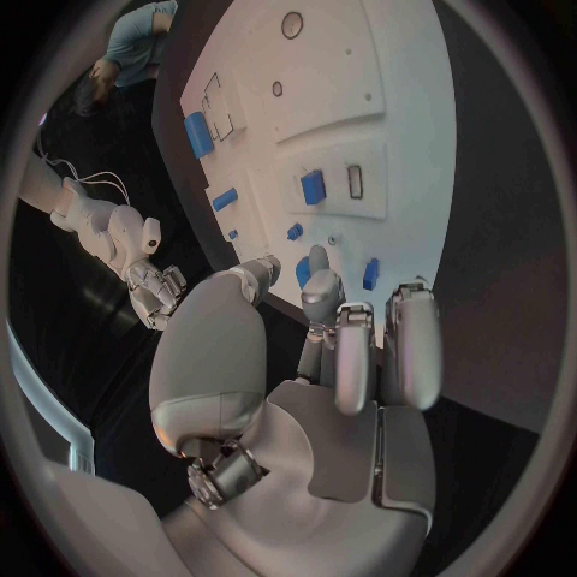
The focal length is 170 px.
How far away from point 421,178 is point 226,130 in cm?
20.4

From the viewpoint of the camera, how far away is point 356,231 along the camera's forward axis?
0.155 metres

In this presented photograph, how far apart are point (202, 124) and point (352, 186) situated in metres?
0.231

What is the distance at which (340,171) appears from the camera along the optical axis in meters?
0.122

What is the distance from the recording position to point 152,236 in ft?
0.723

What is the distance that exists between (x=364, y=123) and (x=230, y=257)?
430 mm

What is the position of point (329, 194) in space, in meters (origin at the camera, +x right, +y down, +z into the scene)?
(0.036, -0.071, 0.142)

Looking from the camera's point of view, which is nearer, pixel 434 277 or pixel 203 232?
pixel 434 277

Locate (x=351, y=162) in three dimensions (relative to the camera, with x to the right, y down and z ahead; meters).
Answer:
(0.049, -0.082, 0.113)

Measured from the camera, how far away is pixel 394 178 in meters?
0.102

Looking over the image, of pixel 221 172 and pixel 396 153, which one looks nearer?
pixel 396 153

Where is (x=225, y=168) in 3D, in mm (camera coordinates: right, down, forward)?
(-107, -156, 226)

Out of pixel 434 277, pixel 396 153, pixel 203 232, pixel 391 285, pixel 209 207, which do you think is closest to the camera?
pixel 396 153

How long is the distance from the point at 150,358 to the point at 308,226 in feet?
4.148

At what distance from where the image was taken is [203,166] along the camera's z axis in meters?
0.264

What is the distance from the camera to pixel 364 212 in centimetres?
13.0

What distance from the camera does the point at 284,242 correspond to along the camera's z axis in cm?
24.7

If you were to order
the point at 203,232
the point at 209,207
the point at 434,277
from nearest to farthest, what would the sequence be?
the point at 434,277 < the point at 209,207 < the point at 203,232

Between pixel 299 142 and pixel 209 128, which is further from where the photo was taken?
pixel 209 128

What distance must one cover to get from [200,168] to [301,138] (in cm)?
26.6

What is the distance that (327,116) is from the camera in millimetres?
100

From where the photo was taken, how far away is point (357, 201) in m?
0.129
